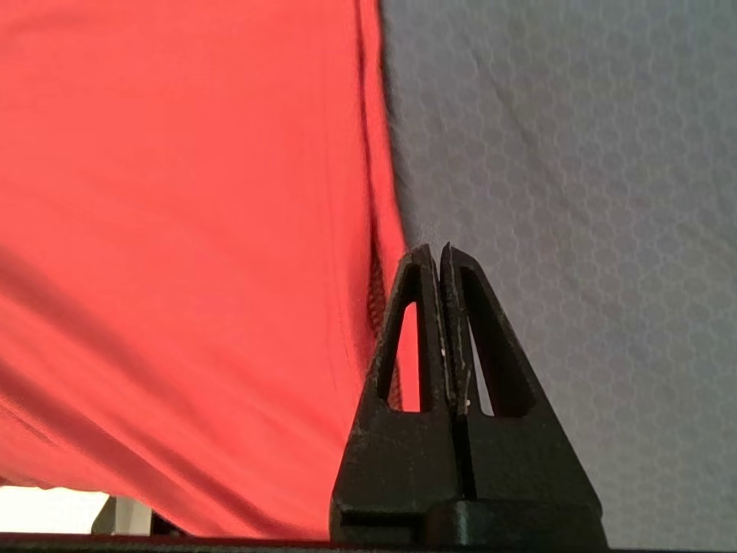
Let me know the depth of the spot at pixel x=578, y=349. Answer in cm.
17.8 cm

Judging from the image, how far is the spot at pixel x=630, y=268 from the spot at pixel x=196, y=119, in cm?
17.5 cm

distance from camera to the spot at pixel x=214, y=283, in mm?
216 mm

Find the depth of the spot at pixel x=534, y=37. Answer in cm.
15.1 cm

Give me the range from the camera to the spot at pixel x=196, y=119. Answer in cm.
20.2 cm

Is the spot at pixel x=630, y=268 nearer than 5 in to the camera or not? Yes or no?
no

